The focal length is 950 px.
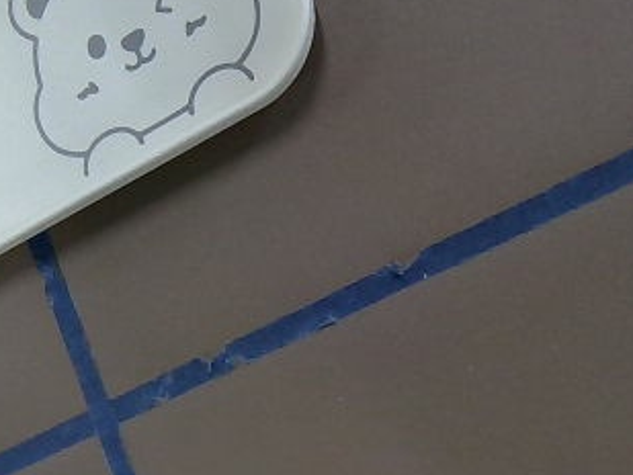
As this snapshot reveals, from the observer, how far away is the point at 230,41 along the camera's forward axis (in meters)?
0.356

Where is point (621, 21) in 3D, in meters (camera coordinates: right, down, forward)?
(0.098, -0.069, 0.305)

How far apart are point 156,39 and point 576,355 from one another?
195 millimetres

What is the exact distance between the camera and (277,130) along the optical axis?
348 mm

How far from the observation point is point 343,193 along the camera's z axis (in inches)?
13.22

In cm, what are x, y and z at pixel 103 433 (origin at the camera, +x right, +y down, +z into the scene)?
(-8.2, 7.5, 36.4)

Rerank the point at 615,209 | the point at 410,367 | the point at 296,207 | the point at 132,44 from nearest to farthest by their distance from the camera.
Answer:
the point at 615,209 < the point at 410,367 < the point at 296,207 < the point at 132,44

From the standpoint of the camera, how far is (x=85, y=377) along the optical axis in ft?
1.212

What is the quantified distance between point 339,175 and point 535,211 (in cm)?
7.1

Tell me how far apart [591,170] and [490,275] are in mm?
47

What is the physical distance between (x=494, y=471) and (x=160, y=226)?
154 millimetres

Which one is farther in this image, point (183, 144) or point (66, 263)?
point (66, 263)

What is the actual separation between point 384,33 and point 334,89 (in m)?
0.026

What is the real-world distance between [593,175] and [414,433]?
0.104 metres

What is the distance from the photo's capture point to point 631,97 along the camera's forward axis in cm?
30.1

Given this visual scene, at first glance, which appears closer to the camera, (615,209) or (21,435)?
(615,209)

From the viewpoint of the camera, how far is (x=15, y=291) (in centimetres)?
38.6

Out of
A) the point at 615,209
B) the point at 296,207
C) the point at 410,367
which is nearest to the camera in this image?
the point at 615,209

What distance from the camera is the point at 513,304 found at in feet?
1.012

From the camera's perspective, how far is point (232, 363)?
34.6 centimetres

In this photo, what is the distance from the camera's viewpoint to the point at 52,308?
37.8 cm

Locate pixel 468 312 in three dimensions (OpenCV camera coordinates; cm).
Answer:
(5.1, 2.5, 31.4)

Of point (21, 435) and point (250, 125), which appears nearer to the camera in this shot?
point (250, 125)
